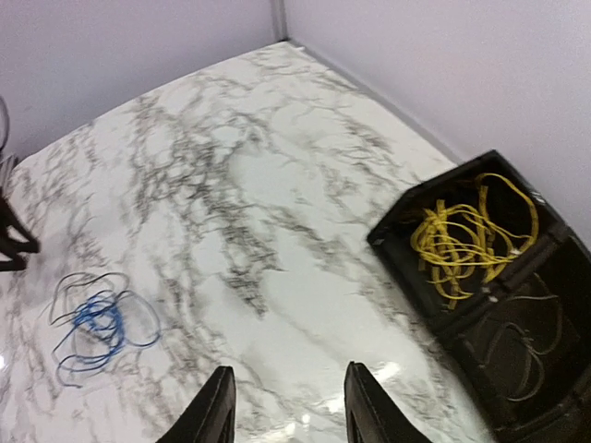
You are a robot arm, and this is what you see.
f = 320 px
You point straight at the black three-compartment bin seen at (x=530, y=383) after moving 23.7 cm right and 15.4 cm down.
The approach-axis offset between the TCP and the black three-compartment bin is 6.5 cm.
